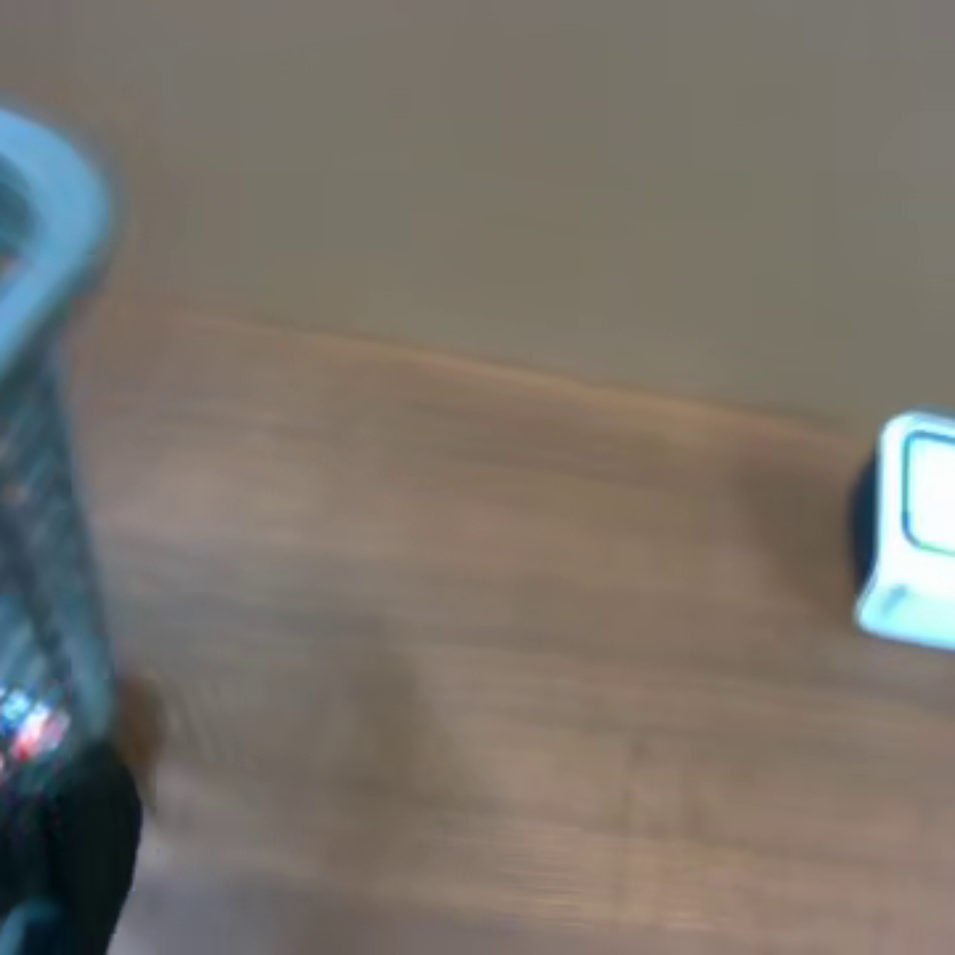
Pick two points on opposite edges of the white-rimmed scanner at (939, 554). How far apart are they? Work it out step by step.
True size ≈ 14.8 cm
Edge pixels: (939, 415), (939, 645)
Size in the image = 645 − 415 = 230 px
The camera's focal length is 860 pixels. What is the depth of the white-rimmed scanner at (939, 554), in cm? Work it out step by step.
Distance = focal length × true size / size in the image = 860 × 14.8 / 230 = 55.3 cm
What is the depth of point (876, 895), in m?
0.440
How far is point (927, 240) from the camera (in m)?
0.553
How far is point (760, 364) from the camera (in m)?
0.641
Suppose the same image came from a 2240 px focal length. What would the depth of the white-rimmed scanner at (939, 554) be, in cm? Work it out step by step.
Distance = focal length × true size / size in the image = 2240 × 14.8 / 230 = 144.1 cm
